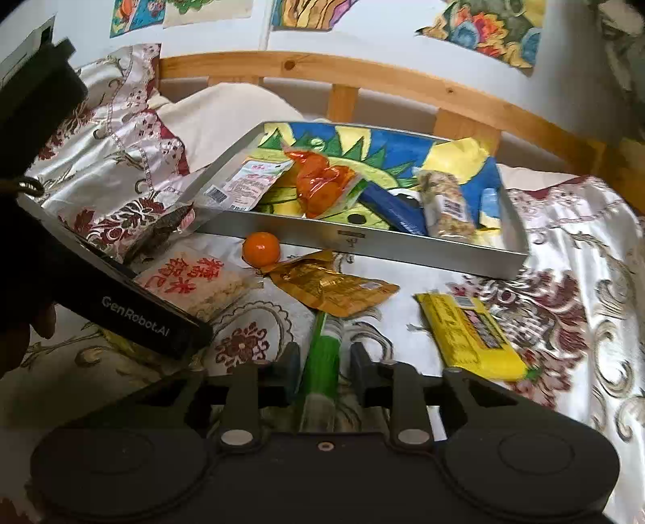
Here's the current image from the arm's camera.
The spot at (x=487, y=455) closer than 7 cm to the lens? Yes
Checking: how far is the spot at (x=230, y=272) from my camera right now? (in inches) Close to 8.5 in.
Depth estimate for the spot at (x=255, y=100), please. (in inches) About 17.3 in from the camera.
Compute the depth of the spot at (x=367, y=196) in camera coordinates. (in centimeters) Around 31.7 cm.
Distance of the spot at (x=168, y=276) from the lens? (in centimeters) About 20.4 cm.
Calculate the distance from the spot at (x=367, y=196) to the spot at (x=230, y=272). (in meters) Close to 0.176 m.
